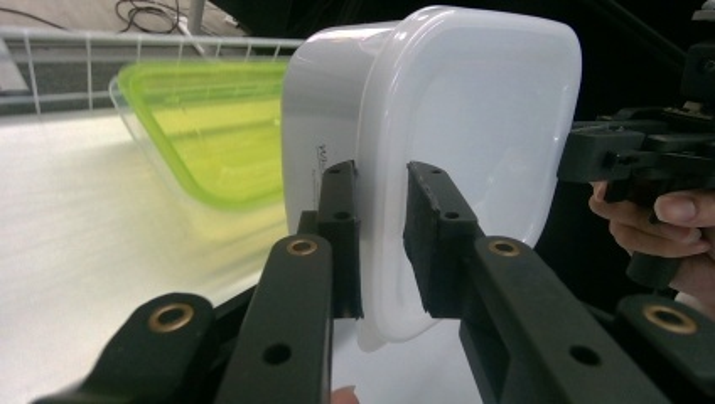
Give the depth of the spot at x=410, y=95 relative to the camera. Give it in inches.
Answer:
4.1 inches
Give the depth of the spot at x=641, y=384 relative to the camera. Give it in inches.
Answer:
1.7 inches
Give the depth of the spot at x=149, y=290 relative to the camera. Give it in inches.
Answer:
6.9 inches
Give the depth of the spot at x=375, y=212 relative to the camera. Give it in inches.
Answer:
4.3 inches
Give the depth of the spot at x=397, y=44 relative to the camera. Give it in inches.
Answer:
4.0 inches
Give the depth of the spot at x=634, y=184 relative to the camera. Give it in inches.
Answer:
8.5 inches
